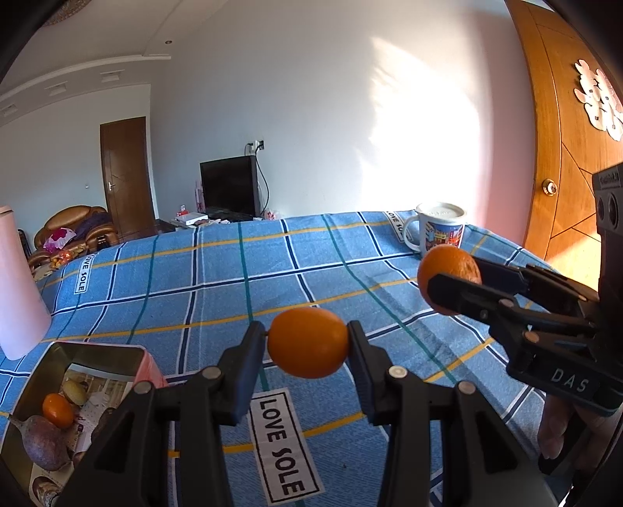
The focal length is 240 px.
Need to know if the point at (x=287, y=167) is further from the camera than the point at (x=373, y=232). Yes
The point at (x=118, y=263) — depth (cm)? A rough figure will do. 32cm
i need the depth for the point at (x=446, y=250)
(Unit: cm) A rough figure will do. 13cm
What's farther from the viewpoint: the point at (x=167, y=141) or the point at (x=475, y=171)? The point at (x=167, y=141)
